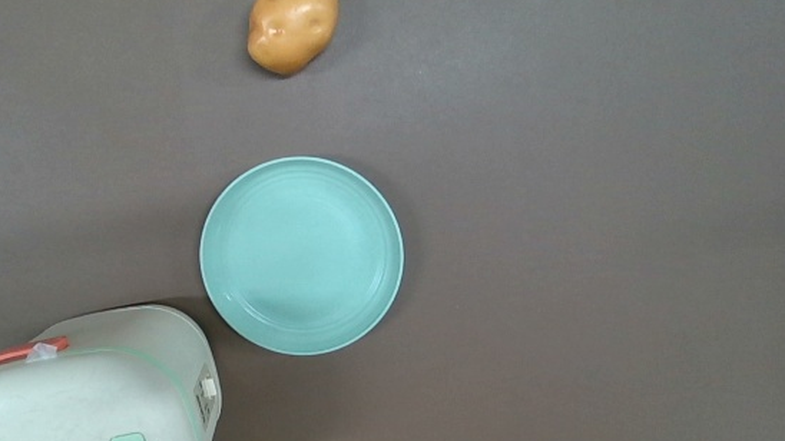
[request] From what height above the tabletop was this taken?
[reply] 55.7 centimeters
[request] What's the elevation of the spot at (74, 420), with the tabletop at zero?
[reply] 18.4 centimeters
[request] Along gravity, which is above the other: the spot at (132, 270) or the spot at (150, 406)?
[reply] the spot at (150, 406)
